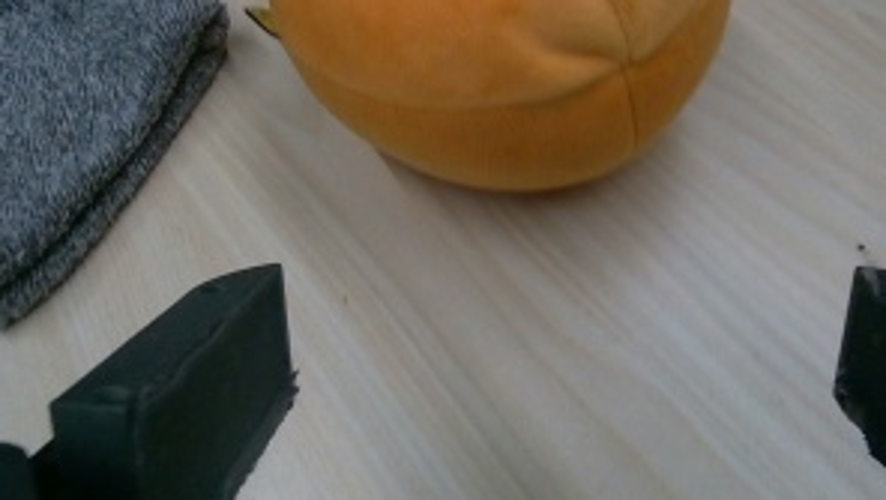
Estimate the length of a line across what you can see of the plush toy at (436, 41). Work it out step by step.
True size ~ 11.5 cm
Endpoints: (282, 41), (719, 41)
Size in pixels = 719 - 282 = 437 px
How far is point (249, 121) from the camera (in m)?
0.242
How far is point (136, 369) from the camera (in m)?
0.065
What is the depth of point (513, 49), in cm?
14.6
